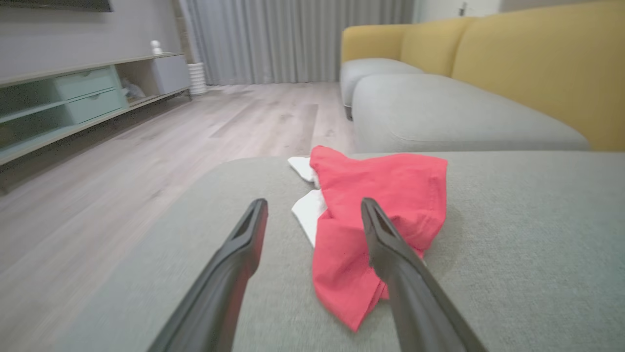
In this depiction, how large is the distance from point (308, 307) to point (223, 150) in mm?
1393

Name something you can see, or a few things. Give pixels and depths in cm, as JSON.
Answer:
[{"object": "yellow backrest", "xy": [537, 64], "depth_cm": 82.5}]

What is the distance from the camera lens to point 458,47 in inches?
55.24

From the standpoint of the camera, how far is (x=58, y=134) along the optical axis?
4.373 feet

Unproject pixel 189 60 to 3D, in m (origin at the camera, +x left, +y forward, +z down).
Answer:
(1.491, 2.827, -1.522)

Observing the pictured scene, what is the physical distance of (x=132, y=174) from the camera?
125.0 centimetres

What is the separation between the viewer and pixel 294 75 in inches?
136.87

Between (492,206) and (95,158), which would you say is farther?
(95,158)

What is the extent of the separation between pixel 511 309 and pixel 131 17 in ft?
10.820

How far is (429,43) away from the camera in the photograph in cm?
173.1

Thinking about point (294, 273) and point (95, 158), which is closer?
point (294, 273)

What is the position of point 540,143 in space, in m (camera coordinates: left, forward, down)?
(-0.582, 0.588, -0.112)

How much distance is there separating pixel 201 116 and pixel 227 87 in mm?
1449

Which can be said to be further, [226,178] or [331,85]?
[331,85]

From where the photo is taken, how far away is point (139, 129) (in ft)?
6.181

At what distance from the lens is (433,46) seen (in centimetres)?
167.7

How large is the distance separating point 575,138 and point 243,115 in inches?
80.46

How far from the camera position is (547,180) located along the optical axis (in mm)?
333
